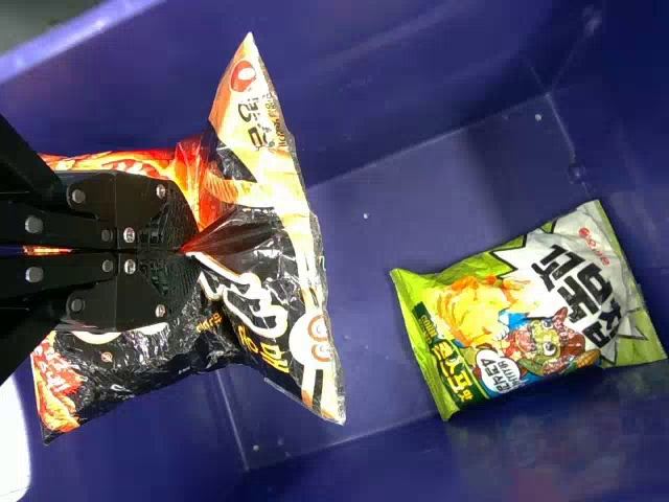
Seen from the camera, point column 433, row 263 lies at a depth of 9.9 inches.
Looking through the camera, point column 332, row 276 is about 10.3 inches away.
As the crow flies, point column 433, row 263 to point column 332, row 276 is 2.5 inches.
